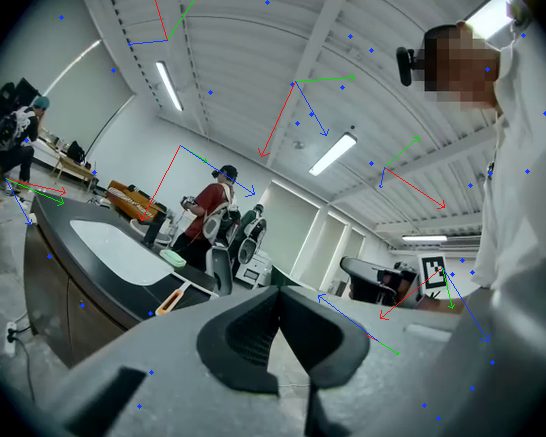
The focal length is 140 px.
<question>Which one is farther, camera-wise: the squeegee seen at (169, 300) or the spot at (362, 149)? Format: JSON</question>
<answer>{"answer": "spot at (362, 149)"}</answer>
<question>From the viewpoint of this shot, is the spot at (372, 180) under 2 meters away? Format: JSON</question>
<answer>{"answer": false}</answer>
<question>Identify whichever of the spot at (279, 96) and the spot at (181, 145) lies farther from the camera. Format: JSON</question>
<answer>{"answer": "spot at (181, 145)"}</answer>
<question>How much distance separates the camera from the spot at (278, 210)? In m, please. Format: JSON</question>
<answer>{"answer_m": 3.76}</answer>
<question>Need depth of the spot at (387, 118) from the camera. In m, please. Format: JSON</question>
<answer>{"answer_m": 1.23}</answer>
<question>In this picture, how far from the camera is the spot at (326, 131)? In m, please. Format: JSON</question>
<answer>{"answer_m": 1.98}</answer>
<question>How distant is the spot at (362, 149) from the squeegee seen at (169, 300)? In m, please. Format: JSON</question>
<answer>{"answer_m": 2.69}</answer>
